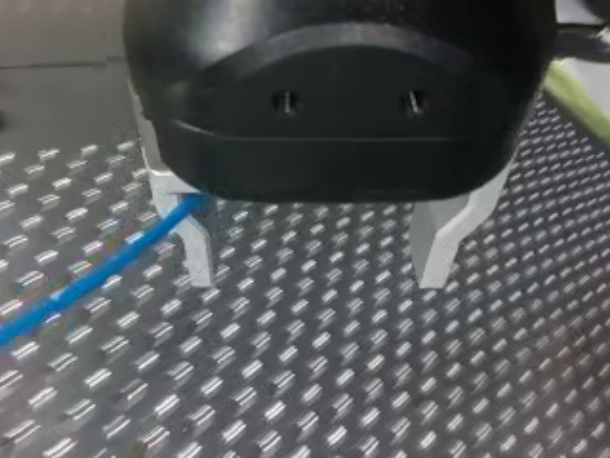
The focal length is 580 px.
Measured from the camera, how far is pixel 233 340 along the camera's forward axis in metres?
0.250

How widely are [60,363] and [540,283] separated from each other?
0.286 metres

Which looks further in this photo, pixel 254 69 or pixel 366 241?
pixel 366 241

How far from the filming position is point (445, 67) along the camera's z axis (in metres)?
0.076

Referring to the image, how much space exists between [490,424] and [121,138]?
0.235m

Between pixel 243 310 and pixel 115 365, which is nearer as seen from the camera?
pixel 115 365

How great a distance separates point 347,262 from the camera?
0.313m

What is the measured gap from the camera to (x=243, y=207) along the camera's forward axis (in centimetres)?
30.8

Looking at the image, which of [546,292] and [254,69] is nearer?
[254,69]

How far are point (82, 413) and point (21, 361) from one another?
3.0 cm

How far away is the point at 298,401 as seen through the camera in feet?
0.799

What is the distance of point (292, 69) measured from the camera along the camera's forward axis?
7.5 centimetres

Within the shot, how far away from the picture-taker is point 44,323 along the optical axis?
0.221 m

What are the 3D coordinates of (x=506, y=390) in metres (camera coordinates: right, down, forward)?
(0.101, 0.081, 0.297)

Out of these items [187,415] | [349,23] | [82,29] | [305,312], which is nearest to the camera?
[349,23]

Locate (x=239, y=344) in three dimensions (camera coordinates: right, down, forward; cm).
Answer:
(-2.9, 5.0, 25.0)

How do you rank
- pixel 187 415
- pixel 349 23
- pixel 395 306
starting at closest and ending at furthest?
pixel 349 23
pixel 187 415
pixel 395 306

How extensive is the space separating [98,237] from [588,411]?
264 millimetres

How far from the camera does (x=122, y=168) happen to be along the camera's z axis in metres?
0.292

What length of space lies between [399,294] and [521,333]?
76 millimetres

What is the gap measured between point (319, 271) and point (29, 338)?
14.2cm

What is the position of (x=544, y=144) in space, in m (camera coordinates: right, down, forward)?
(0.202, -0.072, 0.507)

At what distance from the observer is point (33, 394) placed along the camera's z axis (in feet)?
0.660
